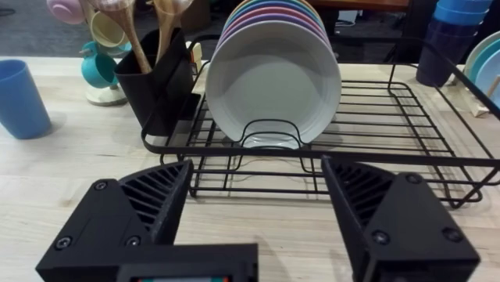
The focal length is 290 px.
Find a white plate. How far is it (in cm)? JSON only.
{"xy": [273, 87], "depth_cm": 38.4}
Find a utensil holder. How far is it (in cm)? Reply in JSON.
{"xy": [160, 81], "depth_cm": 35.9}
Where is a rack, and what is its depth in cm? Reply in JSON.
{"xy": [300, 153], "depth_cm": 27.8}
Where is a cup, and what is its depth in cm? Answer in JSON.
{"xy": [23, 97], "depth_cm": 40.6}
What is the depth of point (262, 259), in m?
0.294
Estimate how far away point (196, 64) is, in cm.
58.0
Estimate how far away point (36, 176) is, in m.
0.383
